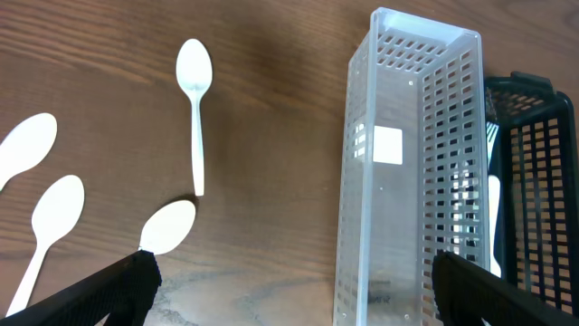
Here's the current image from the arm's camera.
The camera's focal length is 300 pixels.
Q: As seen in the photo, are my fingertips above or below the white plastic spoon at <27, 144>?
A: The fingertips appear below the white plastic spoon at <27, 144> in the photo.
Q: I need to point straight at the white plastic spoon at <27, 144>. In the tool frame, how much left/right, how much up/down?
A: You'd move 255 mm left and 35 mm down.
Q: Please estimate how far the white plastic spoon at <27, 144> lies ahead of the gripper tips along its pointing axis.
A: 188 mm from the fingertips.
